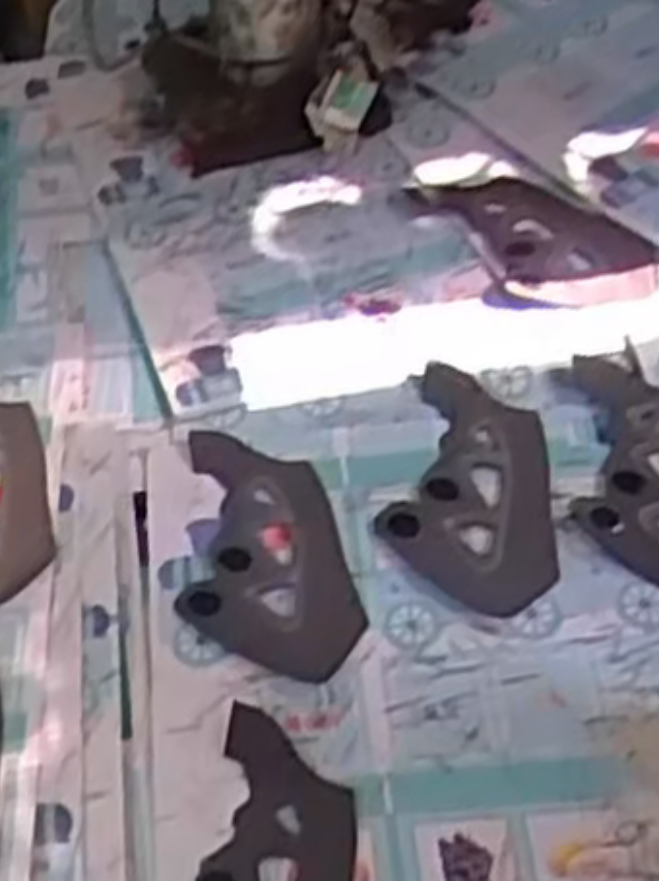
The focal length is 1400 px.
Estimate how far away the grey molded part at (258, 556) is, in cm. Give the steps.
Edge pixels: (192, 431), (325, 680)
Physical span ≈ 21.0 cm
Apparent span = √((325 − 192)² + (680 − 431)²) = 282 px
Distance from the camera = focal length × physical span / apparent span = 1400 × 21.0 / 282 = 104.3 cm
